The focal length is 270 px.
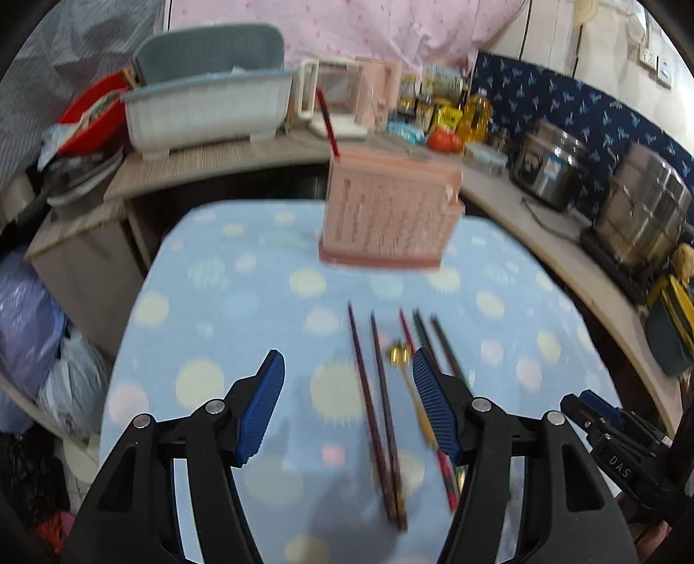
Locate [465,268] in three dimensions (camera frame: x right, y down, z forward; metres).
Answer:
(0.192, -0.021, 0.407)

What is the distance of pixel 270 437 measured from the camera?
0.194 m

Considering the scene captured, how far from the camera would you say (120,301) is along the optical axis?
53.5 centimetres

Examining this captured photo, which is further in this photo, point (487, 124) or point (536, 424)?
point (487, 124)

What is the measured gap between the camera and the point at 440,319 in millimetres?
320

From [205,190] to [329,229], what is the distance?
35.6 cm

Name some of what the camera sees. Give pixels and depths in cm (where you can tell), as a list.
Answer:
- small gold spoon [400, 355]: 26.9 cm
- pink utensil basket [390, 213]: 31.8 cm
- grey dish rack [207, 103]: 40.9 cm
- red chopstick [328, 125]

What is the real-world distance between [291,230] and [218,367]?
0.800 ft

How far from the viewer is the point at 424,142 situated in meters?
0.814

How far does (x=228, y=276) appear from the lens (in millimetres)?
319

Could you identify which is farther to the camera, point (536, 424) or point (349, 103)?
point (349, 103)

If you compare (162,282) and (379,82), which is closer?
(162,282)

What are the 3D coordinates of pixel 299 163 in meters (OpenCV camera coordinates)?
(-0.099, -0.245, 0.517)

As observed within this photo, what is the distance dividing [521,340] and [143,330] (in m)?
0.477

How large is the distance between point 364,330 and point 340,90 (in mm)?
832

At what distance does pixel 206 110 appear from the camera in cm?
42.0

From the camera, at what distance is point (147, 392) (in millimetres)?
191

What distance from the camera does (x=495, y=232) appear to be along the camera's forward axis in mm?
532
